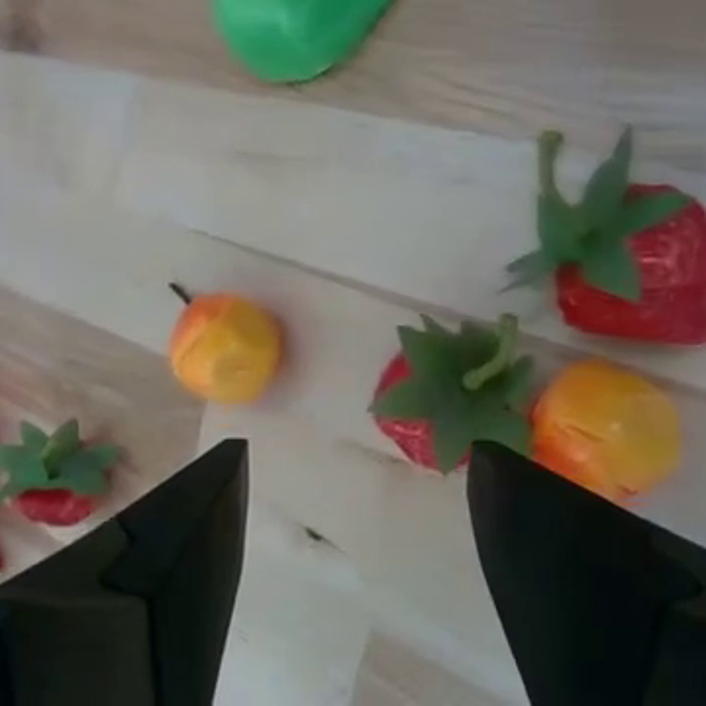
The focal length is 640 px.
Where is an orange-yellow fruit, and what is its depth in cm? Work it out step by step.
Location: (605, 414)
Opposite edges: (542, 397), (677, 464)
Size in the image = √((677 - 542)² + (464 - 397)²) = 151 px
Physical size ≈ 2.9 cm
Distance = focal length · physical size / size in the image = 640 · 2.9 / 151 = 12.3 cm
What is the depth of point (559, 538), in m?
0.075
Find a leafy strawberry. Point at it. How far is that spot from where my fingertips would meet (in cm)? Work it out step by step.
Where the fingertips would meet: pixel (362, 463), depth ≈ 10.9 cm
Leafy strawberry: pixel (55, 467), depth ≈ 21.0 cm
Ahead = object depth - fingertip depth = 21.0 - 10.9 = 10.1 cm
Right of the fingertips ≈ -9.1 cm
Down from the fingertips ≈ 1.9 cm
Total distance = √(ahead² + right² + down²) = √(10.1² + (-9.1)² + 1.9²) = 13.7 cm
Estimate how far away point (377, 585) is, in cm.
18.4
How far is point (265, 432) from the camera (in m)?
0.198
